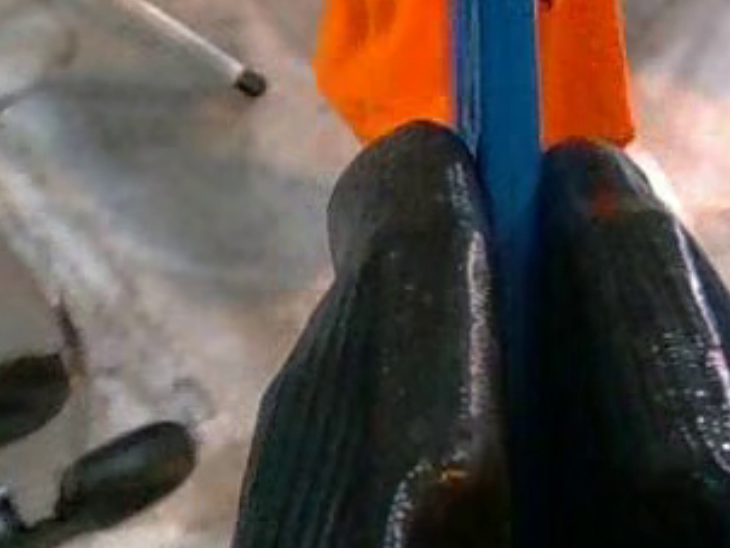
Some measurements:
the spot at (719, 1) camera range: 114 cm.
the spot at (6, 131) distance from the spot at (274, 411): 109 cm.
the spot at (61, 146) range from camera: 106 cm.
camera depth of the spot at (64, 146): 106 cm.
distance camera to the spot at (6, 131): 107 cm.
